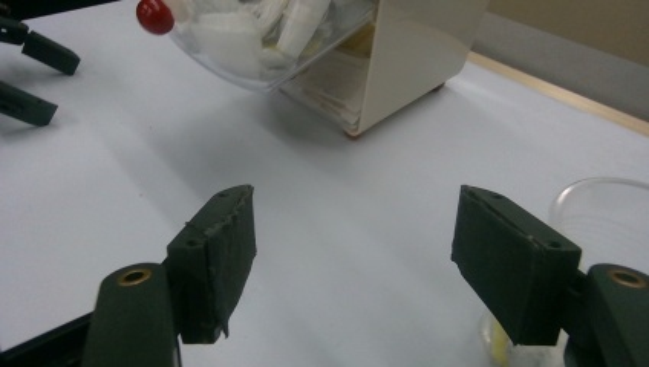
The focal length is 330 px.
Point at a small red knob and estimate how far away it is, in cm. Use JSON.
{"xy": [156, 25], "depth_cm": 16.4}
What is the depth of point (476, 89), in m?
0.35
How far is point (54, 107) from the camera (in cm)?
26.3
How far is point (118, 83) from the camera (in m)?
0.32
